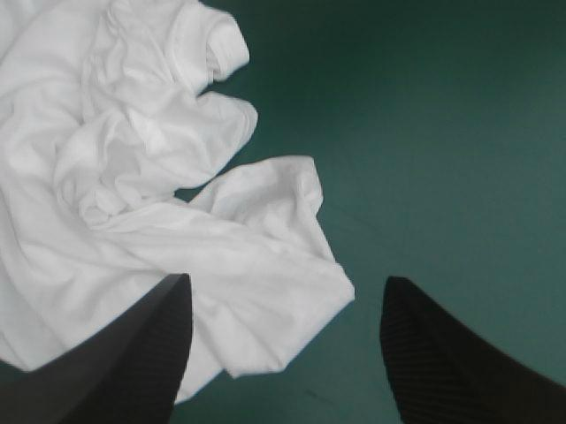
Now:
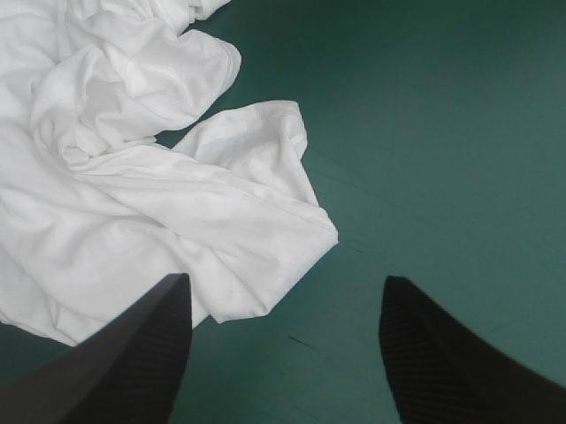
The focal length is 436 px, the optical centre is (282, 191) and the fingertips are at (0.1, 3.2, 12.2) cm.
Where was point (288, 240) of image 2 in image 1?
[303, 297]
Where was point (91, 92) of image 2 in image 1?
[112, 154]
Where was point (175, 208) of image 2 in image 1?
[191, 263]
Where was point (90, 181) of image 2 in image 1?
[109, 238]
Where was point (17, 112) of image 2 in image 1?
[41, 171]
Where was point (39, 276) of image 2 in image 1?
[57, 328]
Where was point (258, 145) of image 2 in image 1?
[274, 200]
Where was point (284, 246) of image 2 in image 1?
[299, 302]
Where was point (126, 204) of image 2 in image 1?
[144, 259]
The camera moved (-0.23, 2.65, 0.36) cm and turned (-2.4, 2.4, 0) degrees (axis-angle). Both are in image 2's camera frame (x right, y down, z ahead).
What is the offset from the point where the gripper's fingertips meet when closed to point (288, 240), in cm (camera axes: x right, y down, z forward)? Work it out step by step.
In image 1: (303, 297)
Lens distortion: small
Without the rotation = (303, 297) rotated by (2.4, -2.4, 0) degrees = (285, 278)
Parallax in y = 278 − 240 = 38 px
Pixels from centre = 278 − 191 = 87 px
Depth = (focal length × move down − pixels from centre × move ahead) ÷ parallax = (436 × 2.65 − 87 × 0.36) ÷ 38 = (1155.4 − 31.32) ÷ 38 = 1124.08 ÷ 38 = 29.6 cm
Right of the camera = (x − centre x) × depth ÷ focal length = (288 − 282) × 29.6 ÷ 436 = 0.4 cm
Down from the camera = (y − centre y) × depth ÷ focal length = (240 − 191) × 29.6 ÷ 436 = 3.3 cm
Offset = (right, down, depth) − fingertips = (0.4, 3.3, 29.6) − (0.1, 3.2, 12.2) = (0.3, 0.1, 17.4) cm
Between the fingers? no
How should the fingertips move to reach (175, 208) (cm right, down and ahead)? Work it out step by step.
In image 1: (191, 263)
Lens distortion: small
Without the rotation = (191, 263) rotated by (2.4, -2.4, 0) degrees = (172, 245)
Parallax in y = 245 − 208 = 37 px
Pixels from centre = 245 − 191 = 54 px
Depth = (focal length × move down − pixels from centre × move ahead) ÷ parallax = (436 × 2.65 − 54 × 0.36) ÷ 37 = (1155.4 − 19.44) ÷ 37 = 1135.96 ÷ 37 = 30.7 cm
Right of the camera = (x − centre x) × depth ÷ focal length = (175 − 282) × 30.7 ÷ 436 = -7.5 cm
Down from the camera = (y − centre y) × depth ÷ focal length = (208 − 191) × 30.7 ÷ 436 = 1.2 cm
Offset = (right, down, depth) − fingertips = (-7.5, 1.2, 30.7) − (0.1, 3.2, 12.2) = (-7.6, -2.0, 18.5) cm
Between the fingers? no
